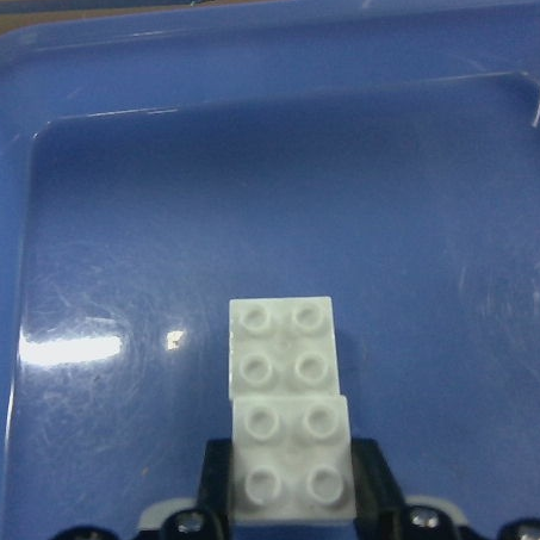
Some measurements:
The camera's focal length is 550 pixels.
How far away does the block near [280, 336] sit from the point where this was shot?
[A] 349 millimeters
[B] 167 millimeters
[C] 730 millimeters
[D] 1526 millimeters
[B] 167 millimeters
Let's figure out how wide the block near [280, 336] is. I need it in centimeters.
3.1 centimeters
